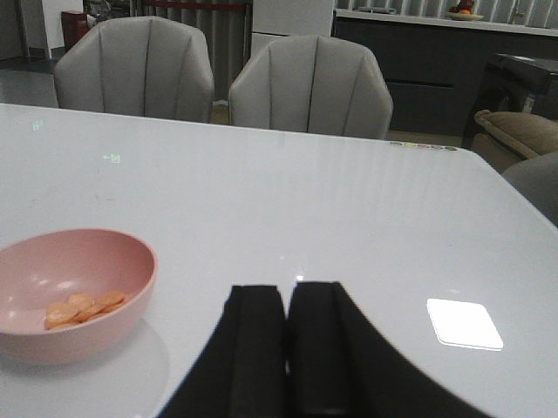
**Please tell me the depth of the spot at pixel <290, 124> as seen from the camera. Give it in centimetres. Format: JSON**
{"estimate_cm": 134.5}

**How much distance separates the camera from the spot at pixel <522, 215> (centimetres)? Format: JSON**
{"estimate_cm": 64.7}

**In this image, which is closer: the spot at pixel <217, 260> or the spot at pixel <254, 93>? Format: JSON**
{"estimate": "spot at pixel <217, 260>"}

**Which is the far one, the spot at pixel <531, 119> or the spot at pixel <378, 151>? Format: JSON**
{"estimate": "spot at pixel <531, 119>"}

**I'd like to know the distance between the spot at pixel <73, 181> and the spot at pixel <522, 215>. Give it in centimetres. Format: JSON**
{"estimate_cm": 65.8}

